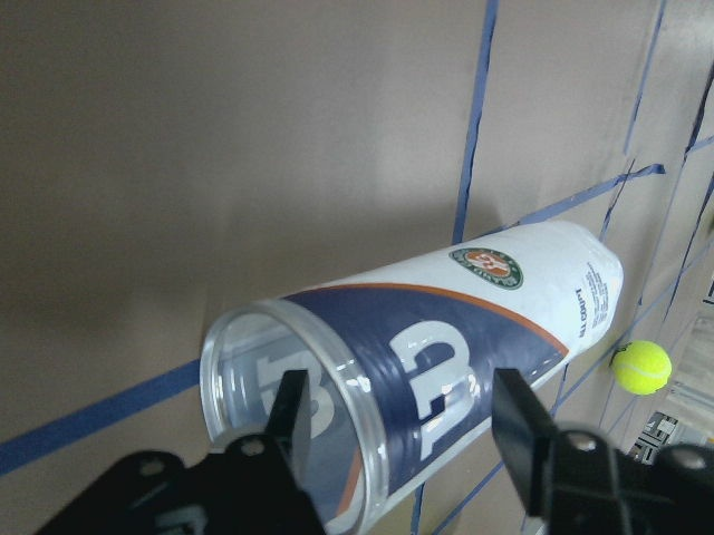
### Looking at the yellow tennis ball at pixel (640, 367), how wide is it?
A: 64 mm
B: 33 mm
A: 64 mm

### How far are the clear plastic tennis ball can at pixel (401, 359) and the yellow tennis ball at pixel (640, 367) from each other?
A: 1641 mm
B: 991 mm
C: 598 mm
C: 598 mm

